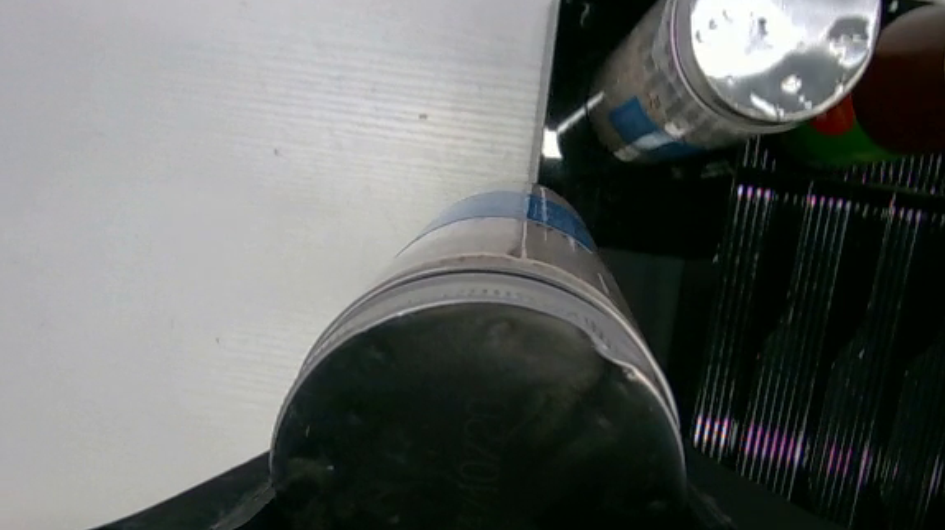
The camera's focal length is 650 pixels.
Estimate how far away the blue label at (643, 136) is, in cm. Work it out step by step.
True span ≈ 3.2 cm
Endpoints: (611, 111), (670, 158)
Span in the image = √((670 − 611)² + (158 − 111)²) = 75 px
Depth = focal length × true span / span in the image = 650 × 3.2 / 75 = 27.7 cm
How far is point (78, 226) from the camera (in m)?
0.316
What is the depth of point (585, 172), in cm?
32.8
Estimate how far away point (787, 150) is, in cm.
31.0
